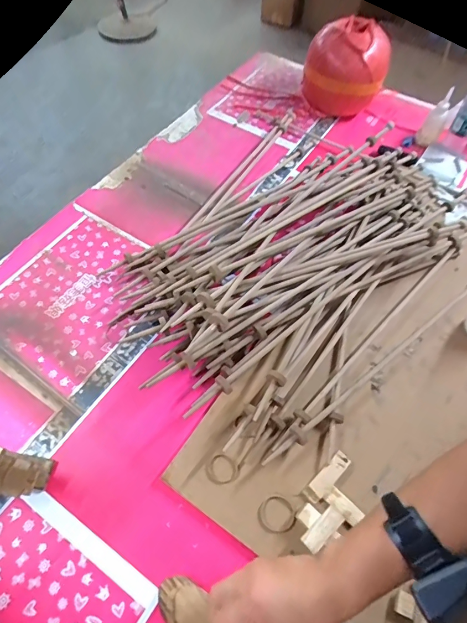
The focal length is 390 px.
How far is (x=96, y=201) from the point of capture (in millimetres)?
908

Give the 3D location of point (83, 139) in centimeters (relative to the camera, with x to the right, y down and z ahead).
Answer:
(-70.6, -81.0, 181.5)

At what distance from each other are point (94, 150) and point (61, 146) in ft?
0.474

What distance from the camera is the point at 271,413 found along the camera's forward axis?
2.167ft

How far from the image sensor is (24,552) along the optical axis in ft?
1.895

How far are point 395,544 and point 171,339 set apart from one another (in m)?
0.430

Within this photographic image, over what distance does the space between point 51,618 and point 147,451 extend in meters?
0.248

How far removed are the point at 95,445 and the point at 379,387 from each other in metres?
0.511

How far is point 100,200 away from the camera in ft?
2.992

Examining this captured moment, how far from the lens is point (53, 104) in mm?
1819

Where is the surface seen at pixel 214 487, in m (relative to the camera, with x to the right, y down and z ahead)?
(-0.030, 0.283, 0.620)

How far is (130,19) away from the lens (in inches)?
82.47

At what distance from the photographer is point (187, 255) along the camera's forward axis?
0.831 metres

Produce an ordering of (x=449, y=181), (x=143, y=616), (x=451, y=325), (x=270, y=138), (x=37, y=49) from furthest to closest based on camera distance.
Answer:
(x=37, y=49)
(x=270, y=138)
(x=449, y=181)
(x=451, y=325)
(x=143, y=616)

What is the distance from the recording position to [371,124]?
43.60 inches

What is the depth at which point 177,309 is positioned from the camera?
2.283 ft

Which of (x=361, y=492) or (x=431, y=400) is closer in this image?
(x=361, y=492)

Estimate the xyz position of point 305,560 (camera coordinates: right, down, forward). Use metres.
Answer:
(0.074, 0.257, 0.399)

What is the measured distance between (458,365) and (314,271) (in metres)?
0.331

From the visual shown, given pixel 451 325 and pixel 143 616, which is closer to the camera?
pixel 143 616

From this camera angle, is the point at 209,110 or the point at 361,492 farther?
the point at 209,110

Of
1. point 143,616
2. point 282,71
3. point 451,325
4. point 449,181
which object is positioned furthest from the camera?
point 282,71

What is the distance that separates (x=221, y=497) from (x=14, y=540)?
31.7 centimetres
